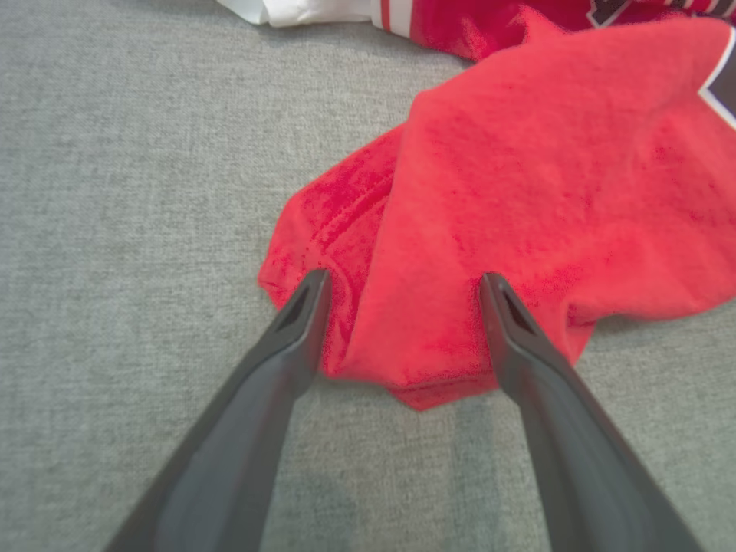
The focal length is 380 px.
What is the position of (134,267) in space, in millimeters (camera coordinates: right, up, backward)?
(-63, 2, -106)

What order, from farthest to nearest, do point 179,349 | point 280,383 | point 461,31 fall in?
point 461,31 → point 179,349 → point 280,383

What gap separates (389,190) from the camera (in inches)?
4.28

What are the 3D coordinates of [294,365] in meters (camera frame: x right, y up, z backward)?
(-0.015, -0.019, -0.081)

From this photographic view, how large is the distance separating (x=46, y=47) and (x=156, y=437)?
0.459 ft

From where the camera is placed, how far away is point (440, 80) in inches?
5.85

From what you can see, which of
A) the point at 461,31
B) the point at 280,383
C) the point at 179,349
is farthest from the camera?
the point at 461,31

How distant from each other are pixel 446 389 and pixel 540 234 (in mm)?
53

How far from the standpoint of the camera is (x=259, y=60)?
140 mm

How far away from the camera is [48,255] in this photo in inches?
4.10

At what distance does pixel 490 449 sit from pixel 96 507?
0.097 m

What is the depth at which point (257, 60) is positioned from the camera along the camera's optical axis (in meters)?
0.140

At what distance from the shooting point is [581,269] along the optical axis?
0.357ft

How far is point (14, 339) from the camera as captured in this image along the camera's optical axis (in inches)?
3.79

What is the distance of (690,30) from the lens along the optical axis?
0.327ft

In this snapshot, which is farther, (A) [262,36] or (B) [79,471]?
(A) [262,36]

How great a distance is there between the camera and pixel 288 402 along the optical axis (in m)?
0.080

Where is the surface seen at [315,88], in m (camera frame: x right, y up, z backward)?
(-0.019, 0.069, -0.138)

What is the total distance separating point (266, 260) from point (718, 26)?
156mm

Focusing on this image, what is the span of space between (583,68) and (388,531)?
13.5 centimetres

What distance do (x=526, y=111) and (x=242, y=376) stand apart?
0.098 metres

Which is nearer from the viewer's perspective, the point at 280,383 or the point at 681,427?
the point at 280,383

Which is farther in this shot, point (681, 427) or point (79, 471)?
point (681, 427)
